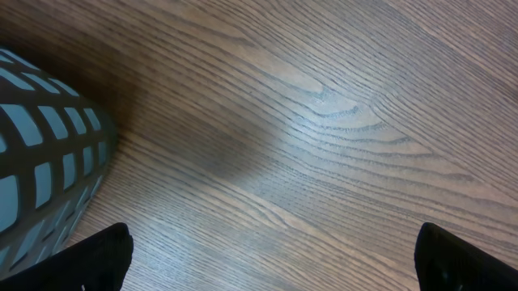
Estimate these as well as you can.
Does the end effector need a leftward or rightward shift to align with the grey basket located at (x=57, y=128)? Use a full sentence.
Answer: To center on the grey basket, the arm must translate left.
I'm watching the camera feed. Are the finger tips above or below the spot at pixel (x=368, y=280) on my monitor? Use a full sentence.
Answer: The finger tips appear above the spot at pixel (x=368, y=280) in the image.
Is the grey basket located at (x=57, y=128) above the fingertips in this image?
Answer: Yes.
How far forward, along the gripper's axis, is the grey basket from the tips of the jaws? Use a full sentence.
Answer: Ignoring sideways offset, the grey basket is ahead of the fingertips along the gripper's pointing direction by 2.2 inches.
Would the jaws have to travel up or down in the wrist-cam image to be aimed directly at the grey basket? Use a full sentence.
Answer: Going by the hand-eye camera, the hand must shift toward the grey basket up.
